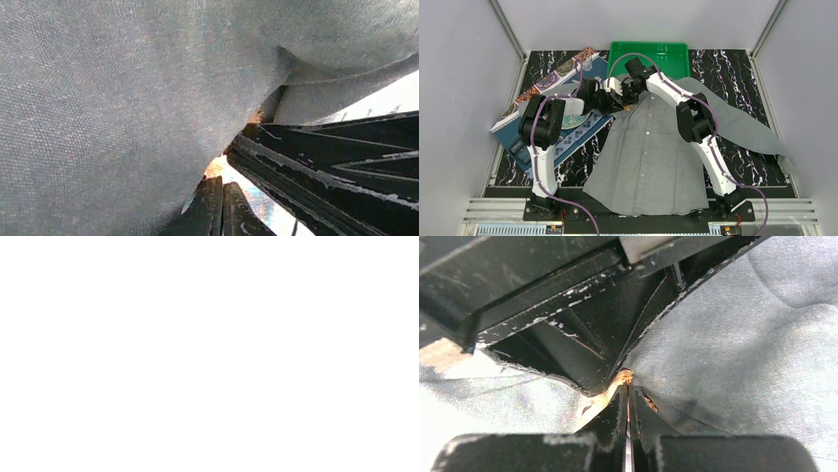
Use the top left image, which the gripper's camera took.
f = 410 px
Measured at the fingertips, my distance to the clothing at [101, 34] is 3.0 in.
